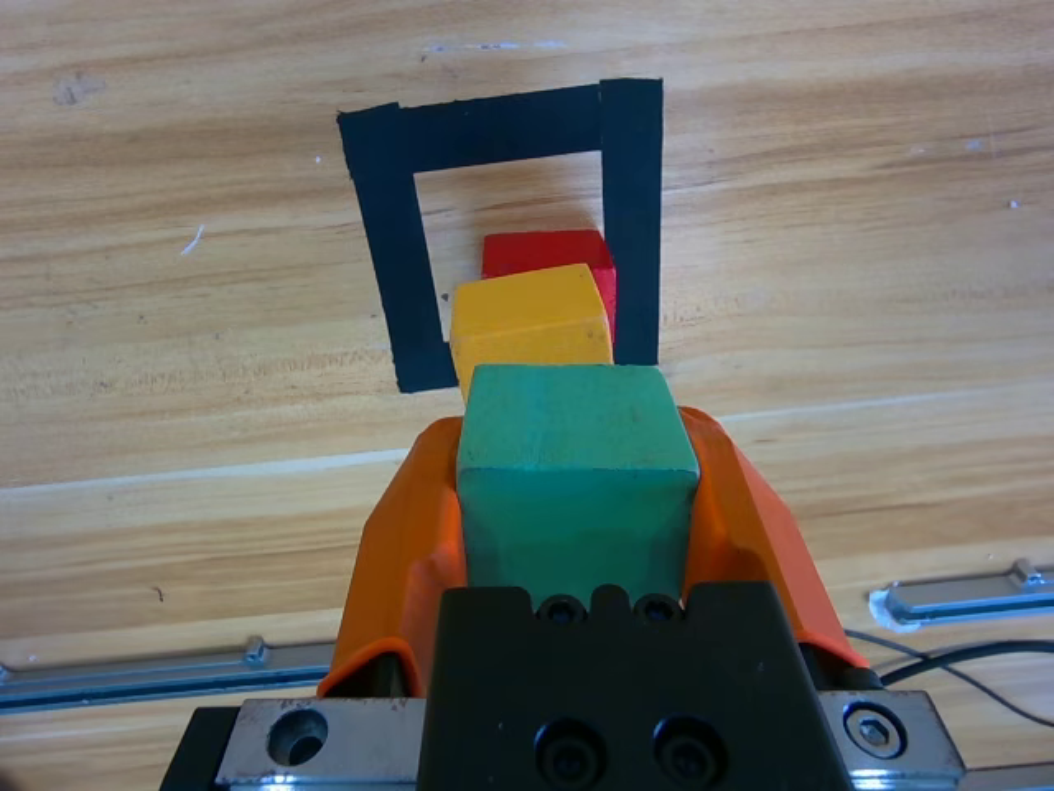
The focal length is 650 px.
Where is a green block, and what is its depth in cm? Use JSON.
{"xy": [577, 457], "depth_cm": 10.8}
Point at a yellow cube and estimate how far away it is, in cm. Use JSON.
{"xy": [544, 317], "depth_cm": 16.1}
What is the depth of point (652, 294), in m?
0.24
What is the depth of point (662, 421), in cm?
11.5
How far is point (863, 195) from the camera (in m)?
0.22
